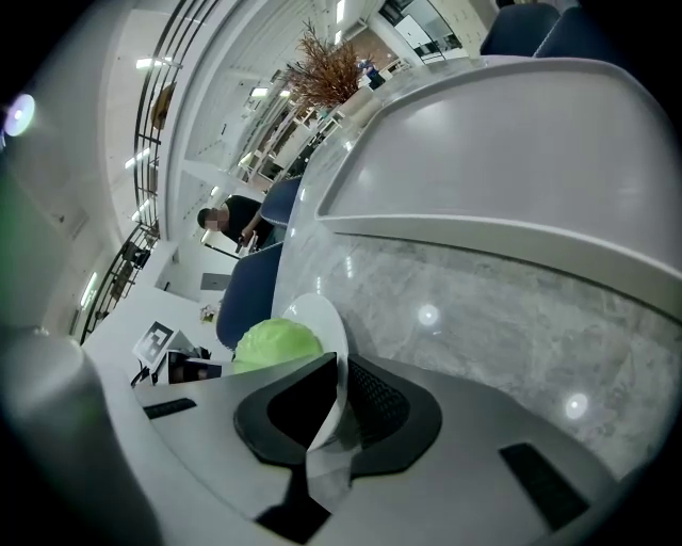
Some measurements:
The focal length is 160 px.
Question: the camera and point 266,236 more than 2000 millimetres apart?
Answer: no

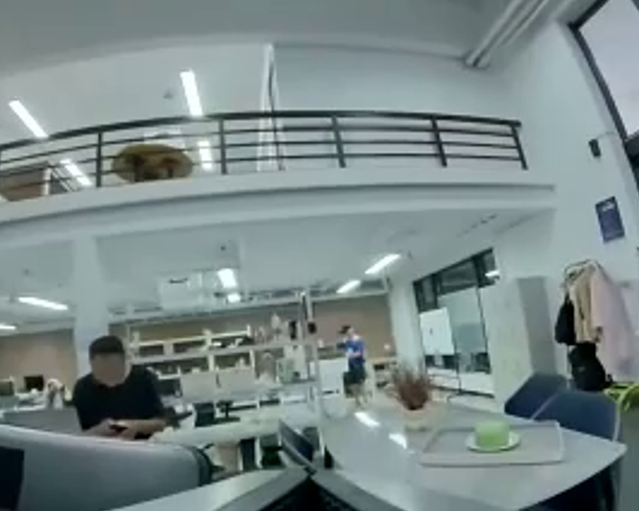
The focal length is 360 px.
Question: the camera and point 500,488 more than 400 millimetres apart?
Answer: yes

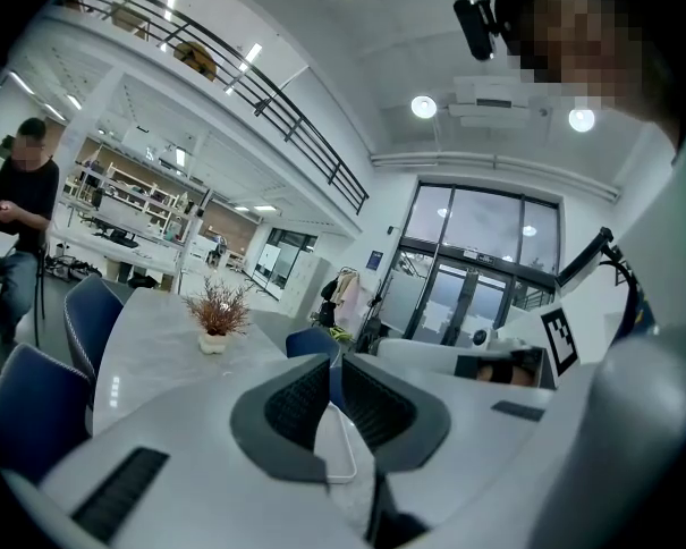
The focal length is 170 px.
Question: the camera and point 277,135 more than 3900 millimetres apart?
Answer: no

